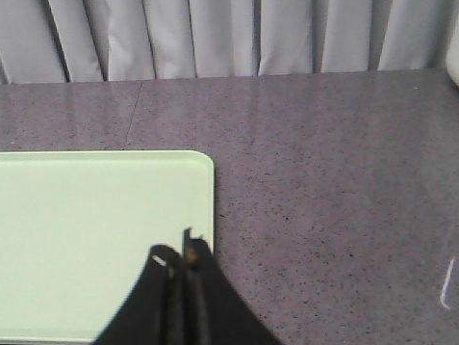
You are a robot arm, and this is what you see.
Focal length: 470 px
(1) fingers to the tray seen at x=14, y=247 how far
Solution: It measures 37.8 centimeters.
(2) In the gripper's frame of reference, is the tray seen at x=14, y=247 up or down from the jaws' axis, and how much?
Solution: It's 17.8 centimeters down.
